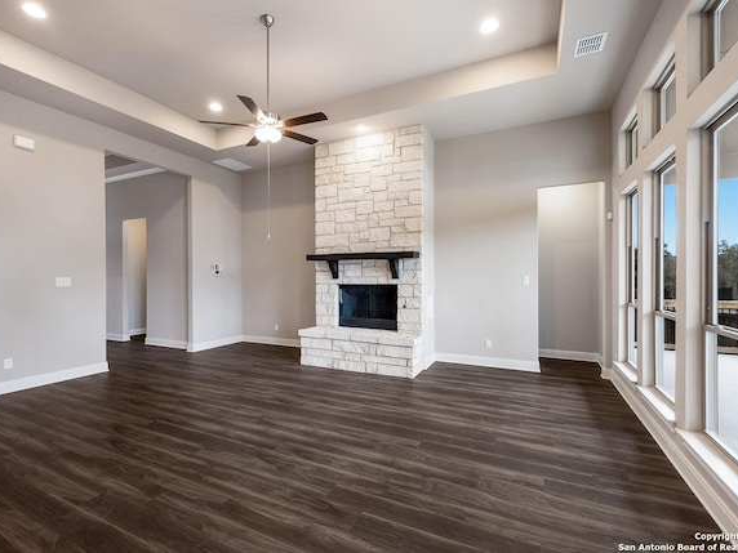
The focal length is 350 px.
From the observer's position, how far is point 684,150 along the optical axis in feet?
7.82

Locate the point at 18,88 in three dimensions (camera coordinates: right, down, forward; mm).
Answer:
(-3856, -2071, 3652)

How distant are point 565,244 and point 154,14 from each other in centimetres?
594

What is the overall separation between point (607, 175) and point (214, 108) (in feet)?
17.7

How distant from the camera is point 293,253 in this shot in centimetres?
641

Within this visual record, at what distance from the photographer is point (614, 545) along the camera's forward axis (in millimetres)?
1705

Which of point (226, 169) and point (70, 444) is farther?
point (226, 169)

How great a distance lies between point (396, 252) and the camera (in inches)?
187

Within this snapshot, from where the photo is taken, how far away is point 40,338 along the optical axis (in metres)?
4.06

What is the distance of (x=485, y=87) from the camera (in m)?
3.93

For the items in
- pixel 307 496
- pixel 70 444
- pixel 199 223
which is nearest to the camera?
pixel 307 496

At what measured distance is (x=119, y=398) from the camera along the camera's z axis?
3.62m

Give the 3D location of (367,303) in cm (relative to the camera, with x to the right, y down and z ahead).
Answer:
(-4, 42, 533)

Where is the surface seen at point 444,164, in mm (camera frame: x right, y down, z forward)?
(1127, -1695, 5292)

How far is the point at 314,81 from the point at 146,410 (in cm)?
414

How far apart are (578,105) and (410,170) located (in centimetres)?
213

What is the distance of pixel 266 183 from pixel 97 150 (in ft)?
8.88

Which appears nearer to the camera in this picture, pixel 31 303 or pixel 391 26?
pixel 391 26

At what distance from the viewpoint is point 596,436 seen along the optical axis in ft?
9.41

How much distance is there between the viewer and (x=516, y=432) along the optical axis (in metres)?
2.92

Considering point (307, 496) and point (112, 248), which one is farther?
point (112, 248)

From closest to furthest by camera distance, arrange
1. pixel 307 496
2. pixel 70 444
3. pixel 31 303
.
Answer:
1. pixel 307 496
2. pixel 70 444
3. pixel 31 303

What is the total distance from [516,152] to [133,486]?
17.7 ft
